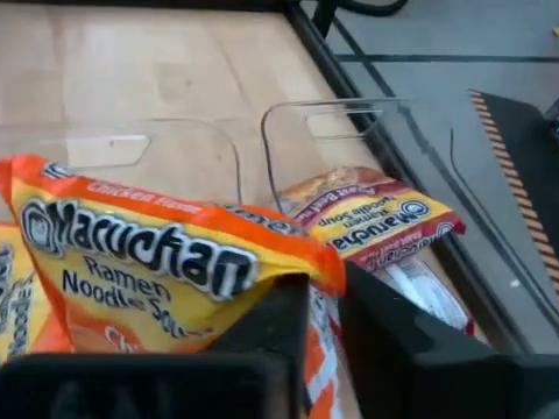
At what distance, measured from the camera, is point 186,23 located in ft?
1.555

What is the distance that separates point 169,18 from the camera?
473 mm

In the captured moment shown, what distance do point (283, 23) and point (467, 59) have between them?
2399 millimetres

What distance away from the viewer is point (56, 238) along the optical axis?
11.6cm

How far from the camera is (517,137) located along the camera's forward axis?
81.49 inches

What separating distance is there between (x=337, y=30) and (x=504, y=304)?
2.252 meters

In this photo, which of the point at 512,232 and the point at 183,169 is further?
the point at 512,232

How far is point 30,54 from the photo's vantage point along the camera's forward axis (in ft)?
1.240

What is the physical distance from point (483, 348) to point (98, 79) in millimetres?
418

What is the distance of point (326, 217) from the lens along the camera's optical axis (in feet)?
0.914

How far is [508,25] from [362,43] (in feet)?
5.227

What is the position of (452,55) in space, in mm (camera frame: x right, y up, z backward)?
(1131, 1008, -2441)

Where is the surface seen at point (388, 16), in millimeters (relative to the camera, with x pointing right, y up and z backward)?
(734, 1299, -2524)

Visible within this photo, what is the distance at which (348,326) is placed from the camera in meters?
0.090

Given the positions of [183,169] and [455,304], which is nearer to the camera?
[455,304]

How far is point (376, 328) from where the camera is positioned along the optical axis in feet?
0.234

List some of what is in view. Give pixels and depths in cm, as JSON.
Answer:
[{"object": "orange Maruchan packet", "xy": [142, 262], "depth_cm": 10.2}]
